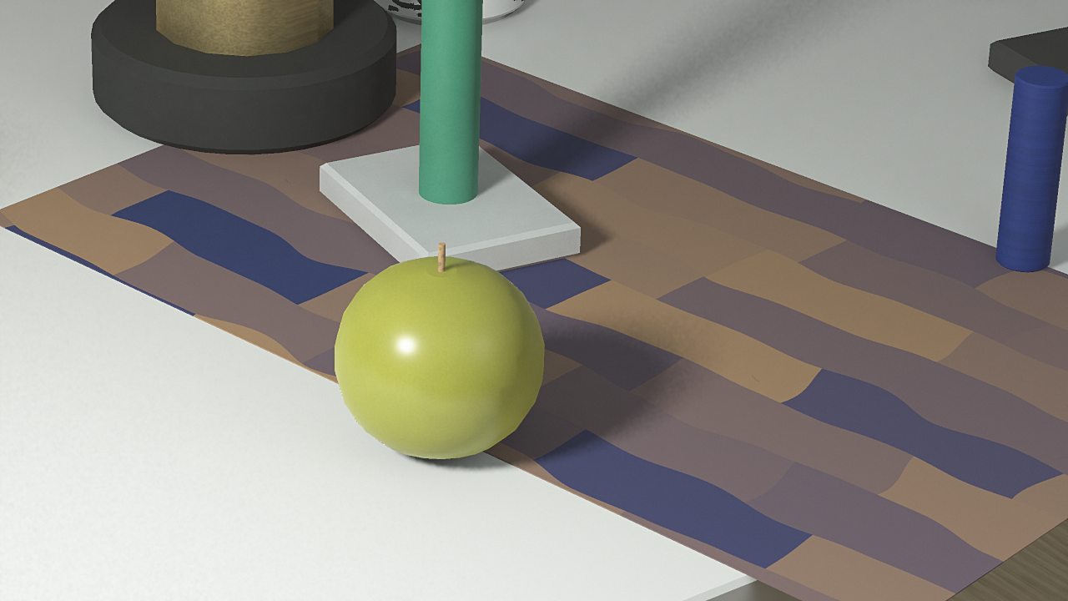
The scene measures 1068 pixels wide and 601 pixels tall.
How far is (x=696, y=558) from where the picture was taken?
1.08 m

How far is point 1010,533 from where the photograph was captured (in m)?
1.10

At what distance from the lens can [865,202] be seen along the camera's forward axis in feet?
4.36

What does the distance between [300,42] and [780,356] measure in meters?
0.28

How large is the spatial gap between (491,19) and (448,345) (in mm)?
424

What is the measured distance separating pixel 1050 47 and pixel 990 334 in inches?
10.25

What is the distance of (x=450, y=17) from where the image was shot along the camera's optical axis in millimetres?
1244

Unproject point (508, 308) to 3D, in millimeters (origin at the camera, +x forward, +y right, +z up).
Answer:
(1104, -9, -3)

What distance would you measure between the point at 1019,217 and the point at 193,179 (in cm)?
33.7

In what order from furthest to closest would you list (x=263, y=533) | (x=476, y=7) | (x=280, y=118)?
1. (x=280, y=118)
2. (x=476, y=7)
3. (x=263, y=533)

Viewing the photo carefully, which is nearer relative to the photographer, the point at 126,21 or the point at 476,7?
the point at 476,7

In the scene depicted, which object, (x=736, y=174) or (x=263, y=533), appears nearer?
(x=263, y=533)

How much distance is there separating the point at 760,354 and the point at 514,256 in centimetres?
11.3

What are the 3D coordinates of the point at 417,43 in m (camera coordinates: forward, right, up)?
(1.468, -0.053, 0.117)

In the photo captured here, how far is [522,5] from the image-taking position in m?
1.51

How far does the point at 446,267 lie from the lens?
1.11m

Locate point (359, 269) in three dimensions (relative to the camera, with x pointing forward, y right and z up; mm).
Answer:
(1260, -68, 12)

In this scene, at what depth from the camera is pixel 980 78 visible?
1.45 metres

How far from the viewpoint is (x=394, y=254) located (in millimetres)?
1265

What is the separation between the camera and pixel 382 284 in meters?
1.11

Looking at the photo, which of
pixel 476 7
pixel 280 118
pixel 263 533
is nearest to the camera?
pixel 263 533

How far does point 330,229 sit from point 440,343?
21.2 centimetres
